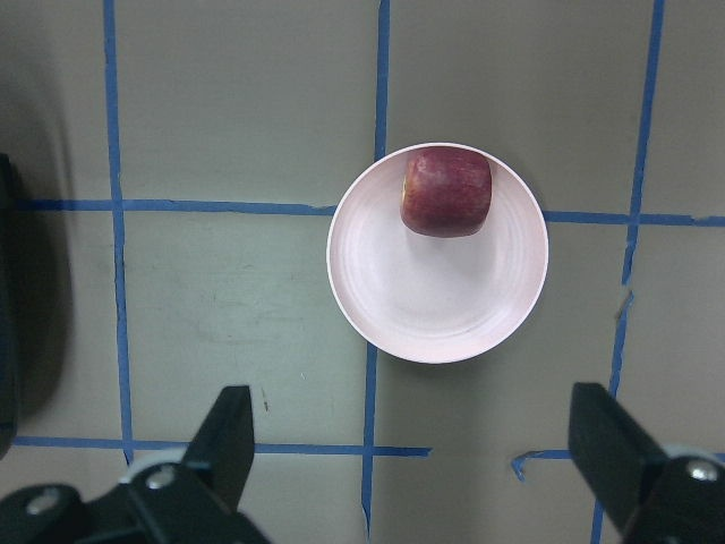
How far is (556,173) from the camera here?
0.487 metres

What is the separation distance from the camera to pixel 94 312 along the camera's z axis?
50.2 centimetres

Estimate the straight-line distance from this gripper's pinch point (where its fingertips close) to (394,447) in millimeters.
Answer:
393

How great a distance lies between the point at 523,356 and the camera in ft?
1.686

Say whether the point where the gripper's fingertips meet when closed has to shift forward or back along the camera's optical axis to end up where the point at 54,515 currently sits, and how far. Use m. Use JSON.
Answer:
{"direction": "back", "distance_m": 0.069}

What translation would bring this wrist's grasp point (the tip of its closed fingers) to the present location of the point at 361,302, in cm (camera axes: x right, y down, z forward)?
(-2.1, -0.9, 33.1)

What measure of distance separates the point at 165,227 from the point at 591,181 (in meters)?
0.395

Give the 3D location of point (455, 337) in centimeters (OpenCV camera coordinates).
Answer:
(7.9, 6.3, 49.6)

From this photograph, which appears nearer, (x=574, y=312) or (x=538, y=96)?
(x=538, y=96)

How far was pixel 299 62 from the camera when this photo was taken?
0.469 metres

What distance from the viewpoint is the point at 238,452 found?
0.130 meters

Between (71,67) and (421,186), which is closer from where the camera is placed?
(421,186)

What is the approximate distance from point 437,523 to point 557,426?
0.515 ft

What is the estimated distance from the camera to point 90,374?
512 millimetres

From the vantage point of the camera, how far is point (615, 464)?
118 millimetres

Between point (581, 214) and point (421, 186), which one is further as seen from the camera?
point (581, 214)

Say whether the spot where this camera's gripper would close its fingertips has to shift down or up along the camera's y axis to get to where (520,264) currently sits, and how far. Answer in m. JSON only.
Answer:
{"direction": "up", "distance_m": 0.044}

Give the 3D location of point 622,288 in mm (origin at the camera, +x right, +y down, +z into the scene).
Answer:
(239, 18, 505)

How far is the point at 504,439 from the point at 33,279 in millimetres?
478

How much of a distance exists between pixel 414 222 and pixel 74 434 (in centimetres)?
39.5

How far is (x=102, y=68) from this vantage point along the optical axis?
1.531 ft

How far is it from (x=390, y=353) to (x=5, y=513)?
1.310 feet

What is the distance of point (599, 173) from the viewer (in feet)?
1.598

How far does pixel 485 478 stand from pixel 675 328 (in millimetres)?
238

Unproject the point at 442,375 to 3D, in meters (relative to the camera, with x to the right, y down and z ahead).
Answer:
(0.069, 0.103, 0.516)
